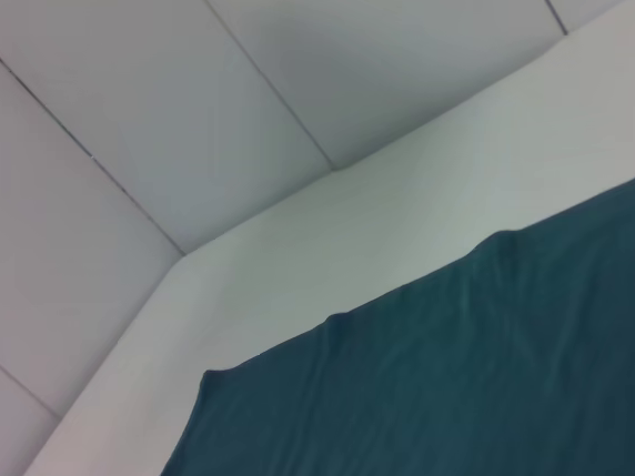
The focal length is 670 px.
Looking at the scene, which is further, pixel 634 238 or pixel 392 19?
pixel 392 19

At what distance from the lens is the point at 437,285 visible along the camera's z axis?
1.959 ft

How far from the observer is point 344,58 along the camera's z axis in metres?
0.973

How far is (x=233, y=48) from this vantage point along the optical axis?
1.020m

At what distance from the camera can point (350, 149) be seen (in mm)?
1062

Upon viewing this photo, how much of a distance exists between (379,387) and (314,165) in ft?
2.024

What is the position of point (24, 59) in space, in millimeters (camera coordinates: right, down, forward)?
(-489, -300, 1151)

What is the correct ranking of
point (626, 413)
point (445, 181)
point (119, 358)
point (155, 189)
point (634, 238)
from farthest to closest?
1. point (155, 189)
2. point (119, 358)
3. point (445, 181)
4. point (634, 238)
5. point (626, 413)

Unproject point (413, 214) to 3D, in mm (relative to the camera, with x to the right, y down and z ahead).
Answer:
(108, -26, 752)

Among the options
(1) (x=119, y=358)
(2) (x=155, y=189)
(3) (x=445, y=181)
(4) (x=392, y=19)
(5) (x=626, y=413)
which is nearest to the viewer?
(5) (x=626, y=413)

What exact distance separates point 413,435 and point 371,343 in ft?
0.457

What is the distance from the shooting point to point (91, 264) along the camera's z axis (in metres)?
1.168

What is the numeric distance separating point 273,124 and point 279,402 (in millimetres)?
565

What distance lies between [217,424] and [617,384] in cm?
41.0

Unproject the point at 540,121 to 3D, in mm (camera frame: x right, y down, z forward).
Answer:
(240, -126, 721)

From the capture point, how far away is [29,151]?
1.150 metres

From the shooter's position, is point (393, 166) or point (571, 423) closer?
point (571, 423)

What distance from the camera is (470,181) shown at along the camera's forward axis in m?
0.722

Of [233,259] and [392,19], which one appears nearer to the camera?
[392,19]

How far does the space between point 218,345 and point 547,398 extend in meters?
0.504

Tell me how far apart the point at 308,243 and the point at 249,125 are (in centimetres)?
28.5

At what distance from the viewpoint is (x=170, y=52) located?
1.059 metres

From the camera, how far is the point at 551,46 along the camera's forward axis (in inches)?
34.47
